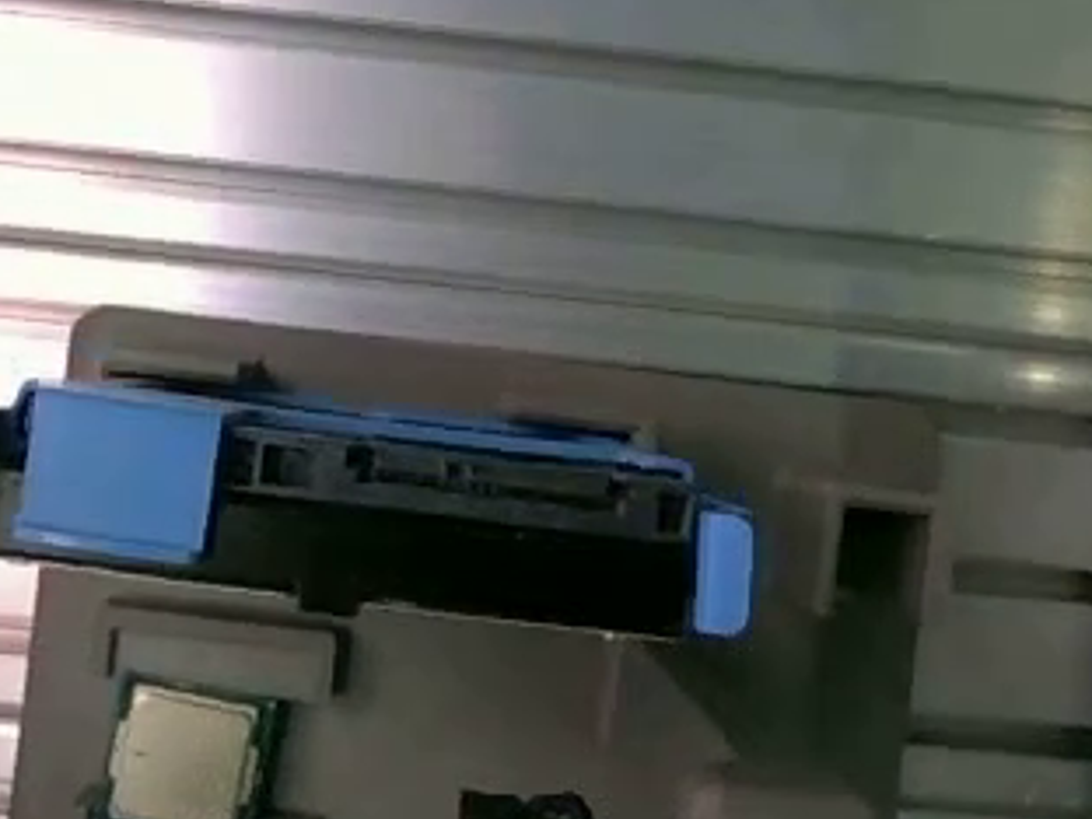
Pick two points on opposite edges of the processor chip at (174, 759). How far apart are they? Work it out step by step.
Real size ≈ 3.6 cm
Edges: (112, 749), (260, 775)
Size in pixels = √((260 - 112)² + (775 - 749)²) = 150 px
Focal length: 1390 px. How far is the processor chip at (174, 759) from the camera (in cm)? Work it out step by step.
Distance = focal length · real size / size in pixels = 1390 · 3.6 / 150 = 33.4 cm
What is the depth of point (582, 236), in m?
0.35
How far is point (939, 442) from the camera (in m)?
0.35
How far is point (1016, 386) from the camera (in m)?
0.35
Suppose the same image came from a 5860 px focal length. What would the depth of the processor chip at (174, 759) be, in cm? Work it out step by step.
Distance = focal length · real size / size in pixels = 5860 · 3.6 / 150 = 140.6 cm
